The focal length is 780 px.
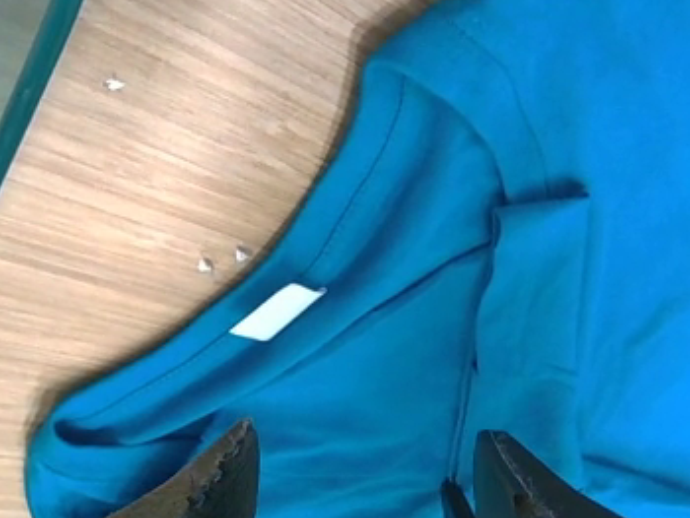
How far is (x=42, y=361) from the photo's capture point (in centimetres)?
23.0

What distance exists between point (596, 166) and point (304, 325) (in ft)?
0.361

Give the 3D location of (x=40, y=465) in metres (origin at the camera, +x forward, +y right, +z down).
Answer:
(0.241, -0.095, 0.065)

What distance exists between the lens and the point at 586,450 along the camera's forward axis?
15.22 inches

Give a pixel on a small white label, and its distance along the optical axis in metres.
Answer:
(278, 312), 0.239 metres

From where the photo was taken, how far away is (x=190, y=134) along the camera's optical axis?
0.663 feet

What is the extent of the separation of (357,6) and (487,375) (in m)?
0.160

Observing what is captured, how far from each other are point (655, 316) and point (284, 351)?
0.568ft

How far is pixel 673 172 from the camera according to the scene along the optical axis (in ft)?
0.896

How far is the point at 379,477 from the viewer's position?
32.4 centimetres

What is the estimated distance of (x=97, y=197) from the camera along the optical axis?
204mm

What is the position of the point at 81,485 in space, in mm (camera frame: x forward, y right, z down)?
(254, -87, 75)

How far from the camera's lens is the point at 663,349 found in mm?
351

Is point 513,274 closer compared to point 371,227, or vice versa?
point 371,227

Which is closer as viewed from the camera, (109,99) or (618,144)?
(109,99)

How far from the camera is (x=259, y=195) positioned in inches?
8.70

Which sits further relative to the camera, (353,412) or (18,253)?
(353,412)

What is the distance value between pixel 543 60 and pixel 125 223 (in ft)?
0.405
